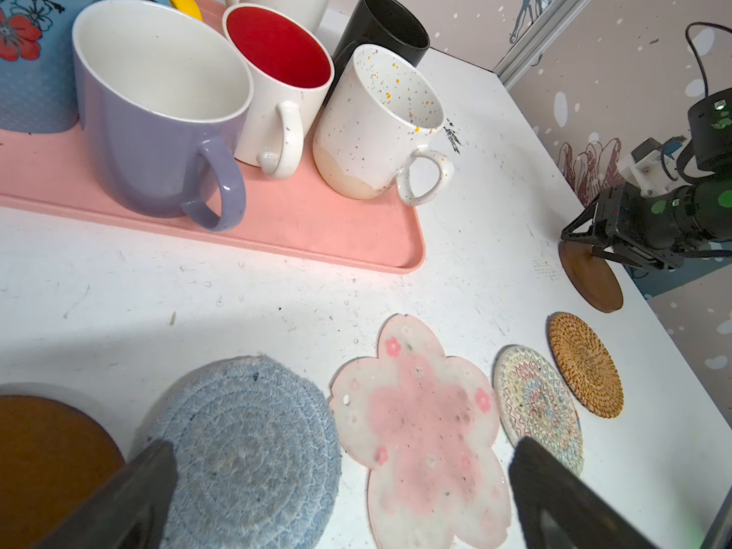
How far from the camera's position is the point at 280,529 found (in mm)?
184

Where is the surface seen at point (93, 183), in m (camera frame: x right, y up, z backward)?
(-0.174, 0.054, -0.207)

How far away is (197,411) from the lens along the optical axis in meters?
0.185

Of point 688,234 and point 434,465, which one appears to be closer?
point 434,465

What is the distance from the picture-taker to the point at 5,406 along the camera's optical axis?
0.142 meters

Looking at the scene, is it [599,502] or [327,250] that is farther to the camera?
[327,250]

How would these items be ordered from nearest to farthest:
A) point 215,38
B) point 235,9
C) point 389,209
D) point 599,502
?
point 599,502 → point 215,38 → point 235,9 → point 389,209

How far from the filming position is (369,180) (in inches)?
11.71

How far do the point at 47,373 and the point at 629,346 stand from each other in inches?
23.36

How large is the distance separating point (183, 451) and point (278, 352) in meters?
0.074

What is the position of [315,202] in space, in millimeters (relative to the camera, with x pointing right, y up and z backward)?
(-45, 60, -303)

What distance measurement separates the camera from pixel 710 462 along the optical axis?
0.459 m

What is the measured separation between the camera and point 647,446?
1.326ft

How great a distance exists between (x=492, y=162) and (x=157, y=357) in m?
0.501

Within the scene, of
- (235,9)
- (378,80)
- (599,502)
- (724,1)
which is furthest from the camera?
(724,1)

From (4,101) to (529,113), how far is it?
845 mm

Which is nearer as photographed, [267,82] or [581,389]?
[267,82]

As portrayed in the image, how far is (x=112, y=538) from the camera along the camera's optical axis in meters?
0.070

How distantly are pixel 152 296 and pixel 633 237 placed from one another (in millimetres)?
485

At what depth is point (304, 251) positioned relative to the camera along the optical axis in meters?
0.266

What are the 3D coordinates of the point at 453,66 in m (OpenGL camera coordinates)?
(0.160, 0.362, -0.642)

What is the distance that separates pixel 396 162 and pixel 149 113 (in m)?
0.182

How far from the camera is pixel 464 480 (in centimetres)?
26.3
